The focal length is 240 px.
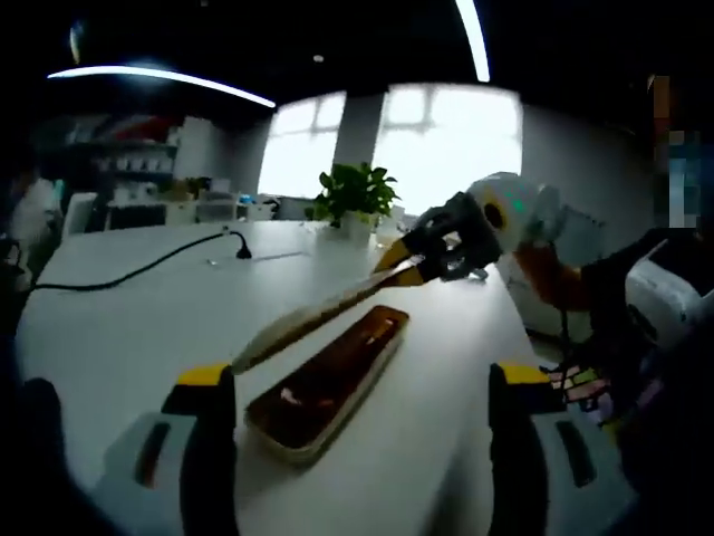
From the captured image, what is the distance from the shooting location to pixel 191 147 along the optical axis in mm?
3259

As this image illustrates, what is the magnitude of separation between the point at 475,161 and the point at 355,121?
169.3cm

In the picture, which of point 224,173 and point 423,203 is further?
point 224,173

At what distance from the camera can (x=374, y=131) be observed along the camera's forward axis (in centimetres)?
267.4

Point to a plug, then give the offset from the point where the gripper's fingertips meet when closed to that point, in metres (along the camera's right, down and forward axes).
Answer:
[243, 251], offset (-0.271, -0.079, 0.358)

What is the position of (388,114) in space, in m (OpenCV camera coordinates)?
(0.321, -1.937, 2.568)

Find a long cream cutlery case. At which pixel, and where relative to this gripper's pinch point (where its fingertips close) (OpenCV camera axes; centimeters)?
(316,439), offset (-2.5, 5.1, -1.9)

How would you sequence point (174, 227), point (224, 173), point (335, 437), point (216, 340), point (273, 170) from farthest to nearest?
point (224, 173), point (273, 170), point (174, 227), point (216, 340), point (335, 437)

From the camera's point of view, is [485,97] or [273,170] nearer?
[485,97]

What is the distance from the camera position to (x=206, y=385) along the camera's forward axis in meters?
0.068

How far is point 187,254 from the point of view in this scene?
17.26 inches

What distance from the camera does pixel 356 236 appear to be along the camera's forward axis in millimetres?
1026

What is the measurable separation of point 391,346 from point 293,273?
0.974 feet

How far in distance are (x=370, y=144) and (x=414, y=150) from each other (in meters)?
0.587

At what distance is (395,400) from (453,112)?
2.941 m

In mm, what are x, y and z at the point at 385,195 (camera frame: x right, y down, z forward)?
(101, -322, 1066)

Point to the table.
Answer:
[100,335]

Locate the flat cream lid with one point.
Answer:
[324, 313]

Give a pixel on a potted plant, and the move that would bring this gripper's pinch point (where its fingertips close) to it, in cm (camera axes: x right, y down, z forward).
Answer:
[355, 195], offset (-3.7, -36.2, 91.1)

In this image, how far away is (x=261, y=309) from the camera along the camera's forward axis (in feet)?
0.950

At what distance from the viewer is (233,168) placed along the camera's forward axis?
4.176 m

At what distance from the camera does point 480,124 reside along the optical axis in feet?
6.742
